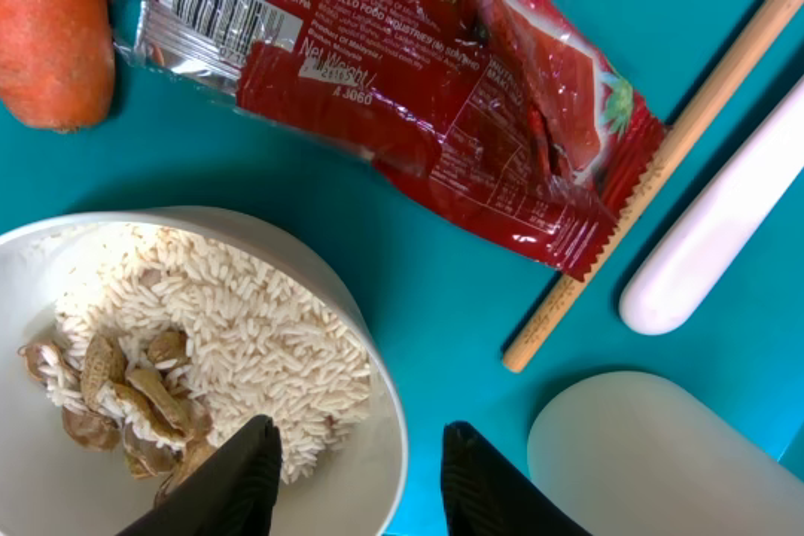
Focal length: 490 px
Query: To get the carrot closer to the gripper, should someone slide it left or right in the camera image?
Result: right
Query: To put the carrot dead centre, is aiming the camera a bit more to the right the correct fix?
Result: no
